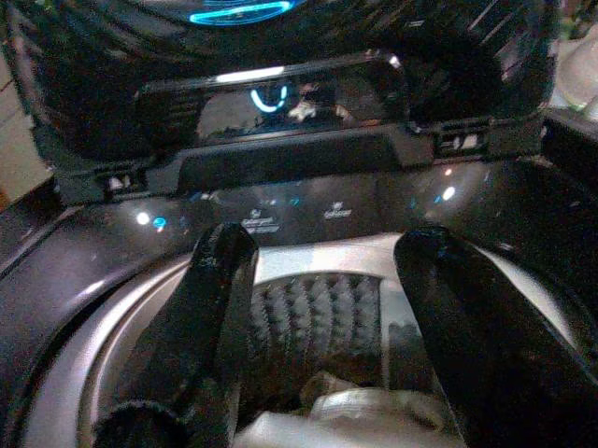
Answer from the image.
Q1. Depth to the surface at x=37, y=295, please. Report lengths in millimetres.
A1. Estimated at 350 mm.

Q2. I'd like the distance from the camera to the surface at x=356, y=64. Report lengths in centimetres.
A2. It's roughly 32.6 cm from the lens.

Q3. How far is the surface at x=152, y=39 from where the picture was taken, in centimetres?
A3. I'd say 32.6 cm.

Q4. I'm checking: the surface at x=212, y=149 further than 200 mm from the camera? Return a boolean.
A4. True

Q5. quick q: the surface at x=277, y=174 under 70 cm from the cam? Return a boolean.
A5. True

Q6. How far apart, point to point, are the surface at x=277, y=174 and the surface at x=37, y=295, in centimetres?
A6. That's roughly 25.3 cm.

